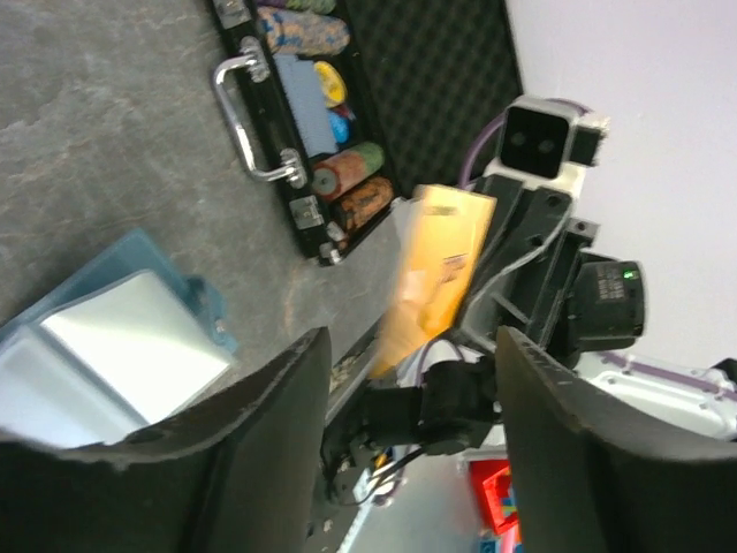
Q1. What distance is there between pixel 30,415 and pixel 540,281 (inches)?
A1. 10.2 in.

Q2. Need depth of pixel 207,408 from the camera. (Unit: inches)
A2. 3.6 in.

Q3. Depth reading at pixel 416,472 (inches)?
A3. 26.3 in.

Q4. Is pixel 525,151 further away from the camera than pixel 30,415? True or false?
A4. True.

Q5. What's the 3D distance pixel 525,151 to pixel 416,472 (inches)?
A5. 19.9 in.

